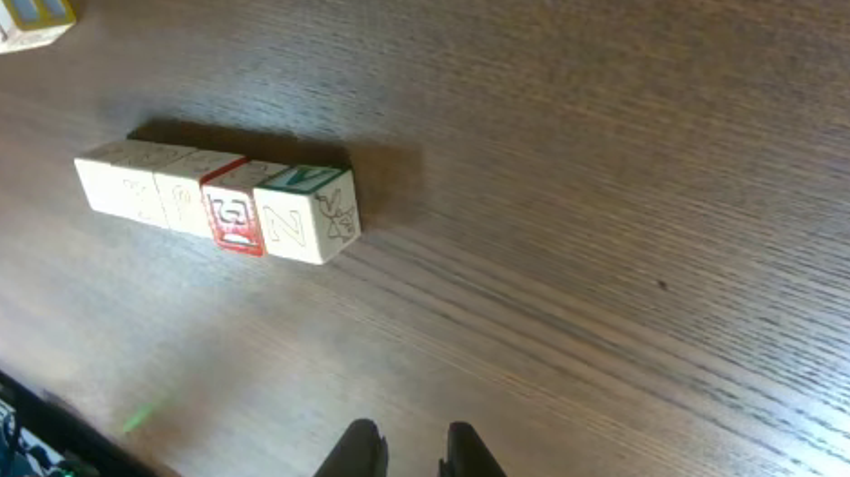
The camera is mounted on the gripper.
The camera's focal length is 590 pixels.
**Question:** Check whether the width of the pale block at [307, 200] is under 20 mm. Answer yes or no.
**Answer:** no

